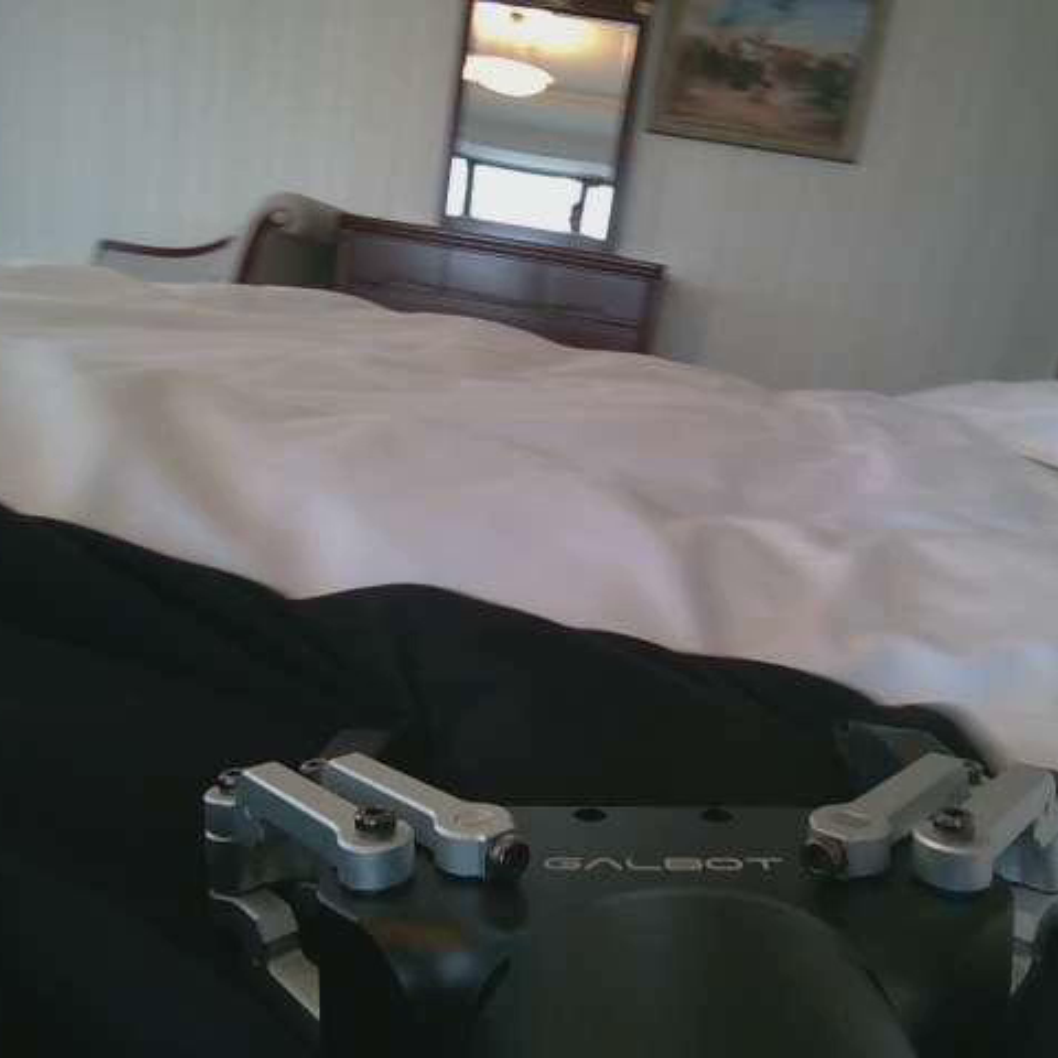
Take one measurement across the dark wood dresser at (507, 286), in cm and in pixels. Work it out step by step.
Actual size ≈ 114.8 cm
Opposite edges: (338, 258), (655, 311)
Apparent size = √((655 − 338)² + (311 − 258)²) = 321 px
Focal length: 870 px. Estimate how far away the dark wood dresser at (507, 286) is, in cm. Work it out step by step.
Distance from the camera = focal length × actual size / apparent size = 870 × 114.8 / 321 = 311.1 cm
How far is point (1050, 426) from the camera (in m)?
0.901
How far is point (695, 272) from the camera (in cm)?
340.7
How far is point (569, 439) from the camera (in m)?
0.476
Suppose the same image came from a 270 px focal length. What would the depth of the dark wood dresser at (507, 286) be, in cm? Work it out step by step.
Distance from the camera = focal length × actual size / apparent size = 270 × 114.8 / 321 = 96.6 cm
